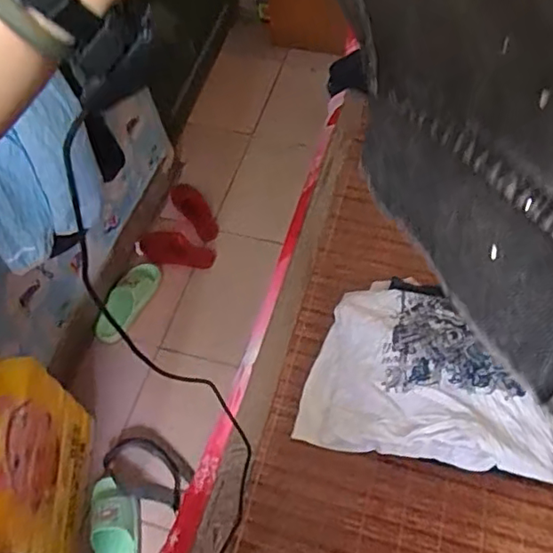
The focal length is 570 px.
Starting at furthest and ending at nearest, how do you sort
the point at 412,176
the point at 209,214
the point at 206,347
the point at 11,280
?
the point at 209,214 → the point at 206,347 → the point at 11,280 → the point at 412,176

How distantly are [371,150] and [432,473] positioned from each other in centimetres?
79.4

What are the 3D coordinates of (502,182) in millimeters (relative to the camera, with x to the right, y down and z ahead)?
(109, -46, 264)

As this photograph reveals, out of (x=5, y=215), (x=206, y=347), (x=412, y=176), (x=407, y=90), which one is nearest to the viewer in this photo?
(x=407, y=90)

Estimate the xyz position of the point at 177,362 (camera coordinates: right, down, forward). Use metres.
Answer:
(-0.254, 0.214, 1.549)

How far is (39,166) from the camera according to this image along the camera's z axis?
0.975 metres

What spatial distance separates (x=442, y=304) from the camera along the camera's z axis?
1.050 meters

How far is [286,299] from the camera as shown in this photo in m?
1.165

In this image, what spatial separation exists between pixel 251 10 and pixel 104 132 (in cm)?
132.4

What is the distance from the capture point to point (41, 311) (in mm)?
1353

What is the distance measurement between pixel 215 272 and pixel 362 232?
57.9 centimetres

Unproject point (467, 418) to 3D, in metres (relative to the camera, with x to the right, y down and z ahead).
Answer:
(0.312, 0.225, 0.944)

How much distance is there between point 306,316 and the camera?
113.5cm

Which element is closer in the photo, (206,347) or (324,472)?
(324,472)

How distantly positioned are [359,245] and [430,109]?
3.012 ft

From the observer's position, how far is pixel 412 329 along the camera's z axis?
40.39 inches

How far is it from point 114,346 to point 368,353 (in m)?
0.800

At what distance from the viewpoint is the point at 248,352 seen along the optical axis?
113.1 cm

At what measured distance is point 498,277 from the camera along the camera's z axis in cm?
28.2

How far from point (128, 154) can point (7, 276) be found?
44.3 cm

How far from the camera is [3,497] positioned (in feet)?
3.173

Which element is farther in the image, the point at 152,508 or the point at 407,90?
the point at 152,508

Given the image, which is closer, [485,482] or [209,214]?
[485,482]
